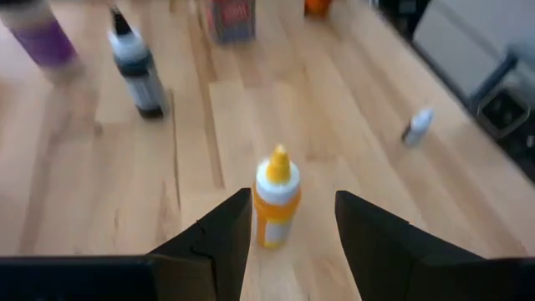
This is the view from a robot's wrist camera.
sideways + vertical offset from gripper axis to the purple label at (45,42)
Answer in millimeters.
263 to the left, 70 up

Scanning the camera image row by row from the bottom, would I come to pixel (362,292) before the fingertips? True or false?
true

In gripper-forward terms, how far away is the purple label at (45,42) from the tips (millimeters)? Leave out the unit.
228

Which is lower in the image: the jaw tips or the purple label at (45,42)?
the jaw tips

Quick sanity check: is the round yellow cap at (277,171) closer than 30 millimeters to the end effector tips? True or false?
false

